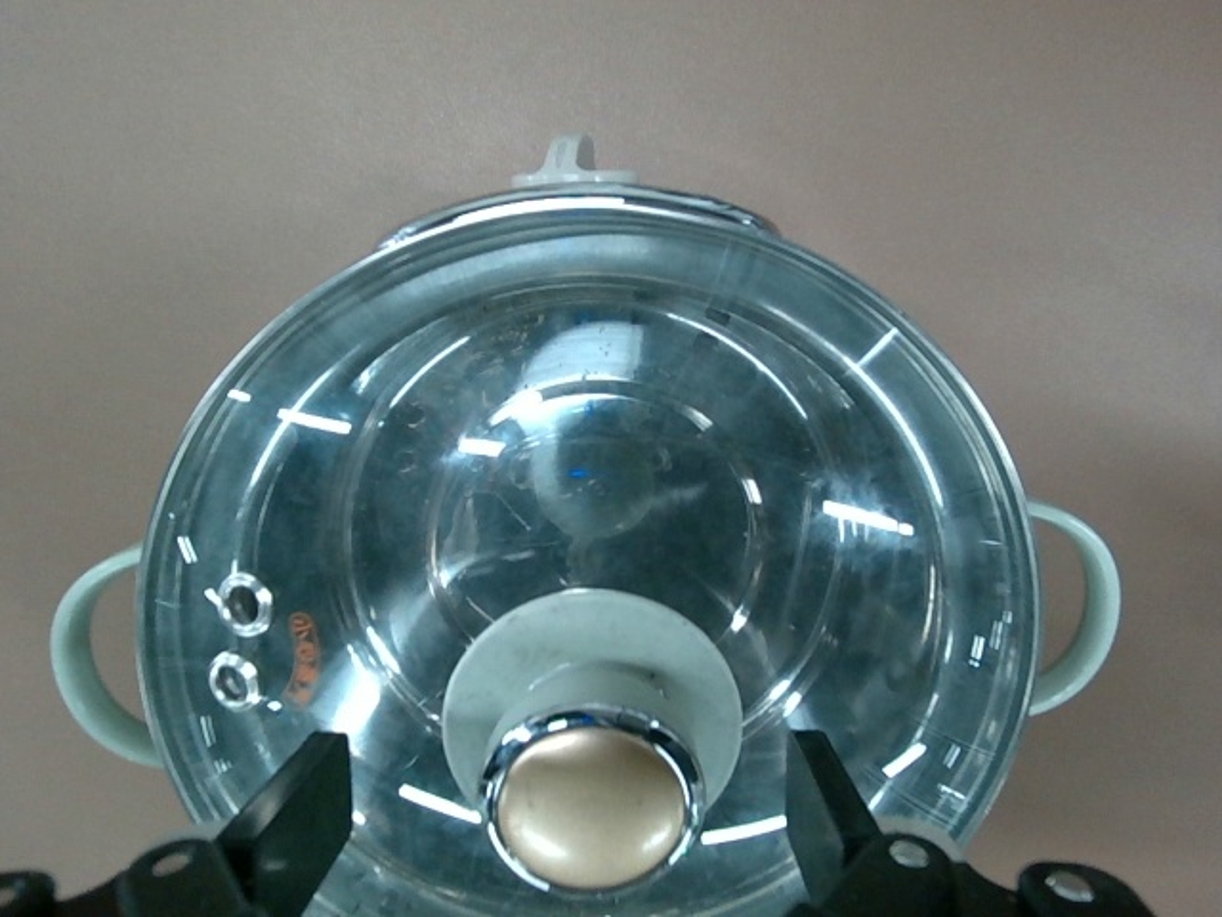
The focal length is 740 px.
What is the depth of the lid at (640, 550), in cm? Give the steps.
Physical size: about 22.2 cm
Opposite edges: (147, 550), (1032, 550)
Apparent size = 1032 - 147 = 885 px
Distance from the camera = focal length * physical size / apparent size = 740 * 22.2 / 885 = 18.6 cm
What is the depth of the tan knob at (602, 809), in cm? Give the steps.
Physical size: about 3.6 cm
Opposite edges: (497, 809), (686, 809)
Apparent size = 686 - 497 = 189 px
Distance from the camera = focal length * physical size / apparent size = 740 * 3.6 / 189 = 14.1 cm
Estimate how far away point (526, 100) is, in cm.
29.3
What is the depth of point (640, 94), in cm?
29.4
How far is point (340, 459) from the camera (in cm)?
19.2
